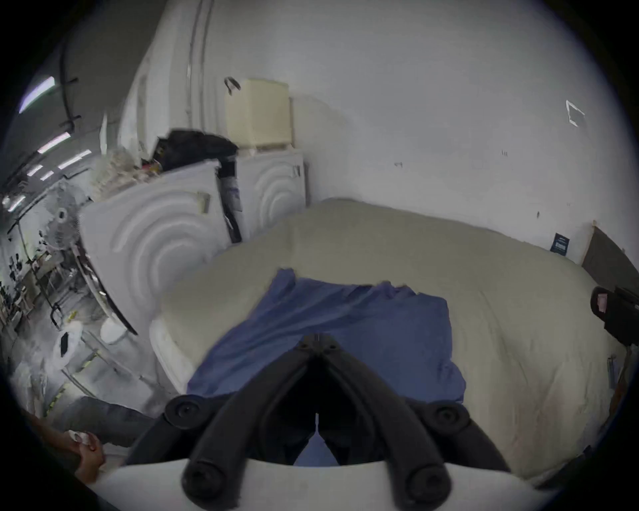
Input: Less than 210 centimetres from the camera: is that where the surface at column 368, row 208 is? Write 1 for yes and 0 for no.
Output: 1
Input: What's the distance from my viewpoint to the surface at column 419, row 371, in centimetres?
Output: 26 centimetres
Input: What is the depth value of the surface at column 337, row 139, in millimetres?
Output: 1075 millimetres
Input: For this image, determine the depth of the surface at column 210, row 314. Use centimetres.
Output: 39 centimetres
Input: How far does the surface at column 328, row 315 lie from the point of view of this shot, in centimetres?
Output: 38 centimetres
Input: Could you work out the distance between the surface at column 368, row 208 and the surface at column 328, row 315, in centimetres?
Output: 82 centimetres
